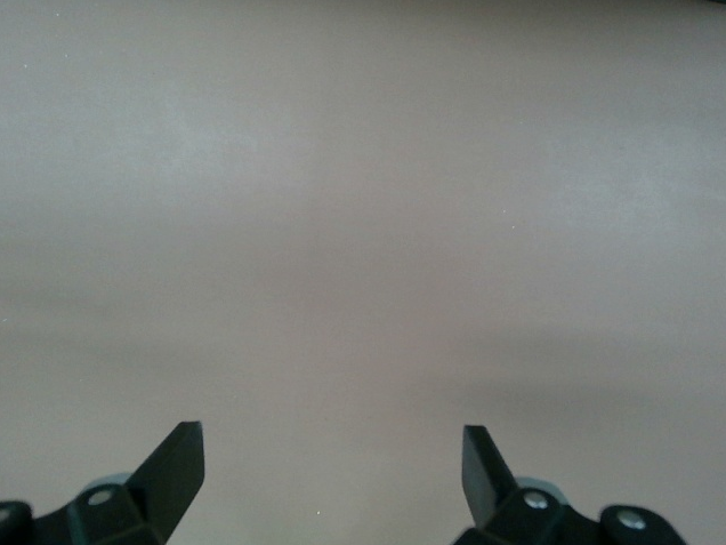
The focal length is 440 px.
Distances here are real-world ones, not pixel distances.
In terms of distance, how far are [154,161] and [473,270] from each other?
17.23 inches

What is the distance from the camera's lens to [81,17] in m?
0.551

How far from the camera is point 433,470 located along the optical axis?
0.614m

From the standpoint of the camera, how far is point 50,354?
2.001ft

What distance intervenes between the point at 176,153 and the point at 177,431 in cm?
51.2

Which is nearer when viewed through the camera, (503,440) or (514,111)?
(514,111)

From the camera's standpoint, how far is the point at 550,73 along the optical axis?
0.543 metres

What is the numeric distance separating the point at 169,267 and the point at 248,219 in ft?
0.412

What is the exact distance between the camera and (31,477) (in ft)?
2.081

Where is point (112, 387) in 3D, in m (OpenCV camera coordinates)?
(-0.350, 0.161, 0.614)

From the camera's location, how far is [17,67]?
0.562 m

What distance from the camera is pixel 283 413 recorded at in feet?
2.004

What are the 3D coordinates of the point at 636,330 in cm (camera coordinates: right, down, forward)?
(36.4, 7.7, 58.0)

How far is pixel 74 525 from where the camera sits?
9.7 centimetres

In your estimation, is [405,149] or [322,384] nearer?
[405,149]

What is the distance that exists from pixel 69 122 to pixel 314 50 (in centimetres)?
33.1

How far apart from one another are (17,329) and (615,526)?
739 millimetres

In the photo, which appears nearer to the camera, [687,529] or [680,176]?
[680,176]

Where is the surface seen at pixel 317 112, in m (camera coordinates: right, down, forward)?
(-0.057, -0.202, 0.558)

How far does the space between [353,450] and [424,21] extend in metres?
0.570

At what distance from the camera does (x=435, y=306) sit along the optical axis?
58.5cm
